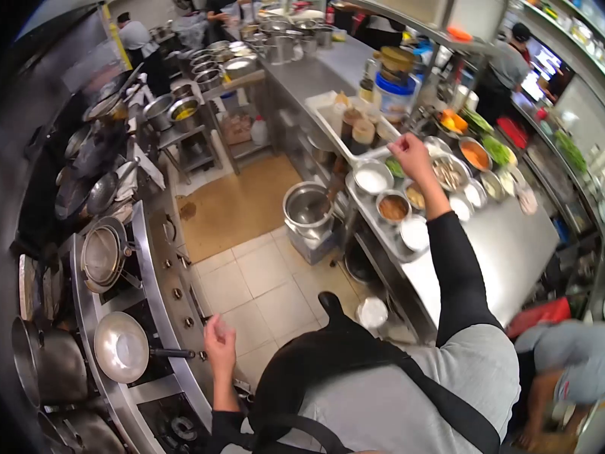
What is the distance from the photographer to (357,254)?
1.50 m

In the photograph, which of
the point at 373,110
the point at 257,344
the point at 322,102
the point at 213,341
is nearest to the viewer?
the point at 213,341

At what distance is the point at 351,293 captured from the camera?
145.8cm

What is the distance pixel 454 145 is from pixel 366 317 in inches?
37.93

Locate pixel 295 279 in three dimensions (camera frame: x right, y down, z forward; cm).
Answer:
(-5.0, 34.6, 151.0)

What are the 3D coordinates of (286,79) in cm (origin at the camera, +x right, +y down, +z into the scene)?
(-12.1, -97.5, 131.9)

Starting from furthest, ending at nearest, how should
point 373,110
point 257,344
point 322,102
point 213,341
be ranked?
1. point 257,344
2. point 322,102
3. point 373,110
4. point 213,341

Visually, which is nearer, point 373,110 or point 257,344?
point 373,110

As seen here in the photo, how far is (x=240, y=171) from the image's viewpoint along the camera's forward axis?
190.3 cm

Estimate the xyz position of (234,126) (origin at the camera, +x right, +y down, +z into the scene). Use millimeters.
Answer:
(-585, -850, 1788)

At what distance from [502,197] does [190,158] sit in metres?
2.32

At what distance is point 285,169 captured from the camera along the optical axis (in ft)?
6.31

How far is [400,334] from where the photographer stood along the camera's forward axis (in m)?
1.24

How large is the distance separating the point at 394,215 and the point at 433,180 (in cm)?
25.0

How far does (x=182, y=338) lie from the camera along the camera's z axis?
2.427ft

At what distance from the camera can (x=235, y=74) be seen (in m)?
1.19

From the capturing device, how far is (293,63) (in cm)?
129.6

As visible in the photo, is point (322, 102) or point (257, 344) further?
point (257, 344)

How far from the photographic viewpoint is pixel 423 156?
1.428 feet

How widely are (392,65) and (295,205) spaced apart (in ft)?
2.50

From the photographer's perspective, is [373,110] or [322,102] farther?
[322,102]

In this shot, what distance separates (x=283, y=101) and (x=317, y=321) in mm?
1441

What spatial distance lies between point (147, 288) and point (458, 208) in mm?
1167
